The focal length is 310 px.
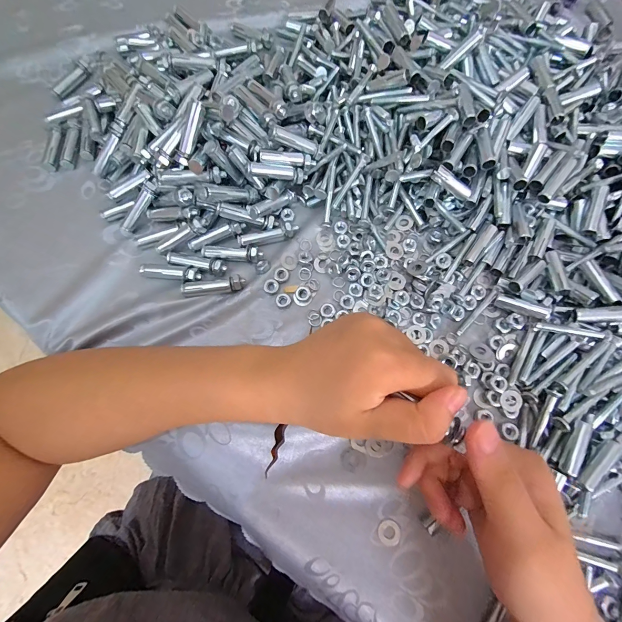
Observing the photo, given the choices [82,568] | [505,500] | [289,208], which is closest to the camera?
[505,500]

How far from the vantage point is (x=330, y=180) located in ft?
0.94

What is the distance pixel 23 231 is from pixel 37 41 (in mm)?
239

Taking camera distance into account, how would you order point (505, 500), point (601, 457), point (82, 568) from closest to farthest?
point (505, 500) < point (601, 457) < point (82, 568)

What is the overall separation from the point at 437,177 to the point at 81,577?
0.54 meters

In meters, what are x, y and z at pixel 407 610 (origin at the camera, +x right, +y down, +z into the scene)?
(0.068, 0.209, 0.210)

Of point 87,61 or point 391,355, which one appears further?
point 87,61

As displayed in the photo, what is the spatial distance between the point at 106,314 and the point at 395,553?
301 millimetres

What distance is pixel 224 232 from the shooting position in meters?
0.29

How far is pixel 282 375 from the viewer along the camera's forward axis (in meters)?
0.18

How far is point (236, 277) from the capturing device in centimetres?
27.3

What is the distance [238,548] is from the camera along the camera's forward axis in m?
0.35

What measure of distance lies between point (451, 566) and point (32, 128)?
55.5cm

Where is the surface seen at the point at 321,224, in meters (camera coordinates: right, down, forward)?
(0.011, -0.081, 0.294)

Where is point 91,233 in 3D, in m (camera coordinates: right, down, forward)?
(-0.210, -0.074, 0.303)

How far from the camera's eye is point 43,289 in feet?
0.95

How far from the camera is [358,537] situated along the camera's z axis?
0.731 feet

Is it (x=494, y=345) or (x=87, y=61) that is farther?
(x=87, y=61)

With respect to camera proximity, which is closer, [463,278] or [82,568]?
[463,278]

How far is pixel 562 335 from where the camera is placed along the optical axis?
0.819 feet

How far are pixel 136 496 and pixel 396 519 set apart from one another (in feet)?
1.15

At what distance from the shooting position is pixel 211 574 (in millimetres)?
333

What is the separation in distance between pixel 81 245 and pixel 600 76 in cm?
52.3
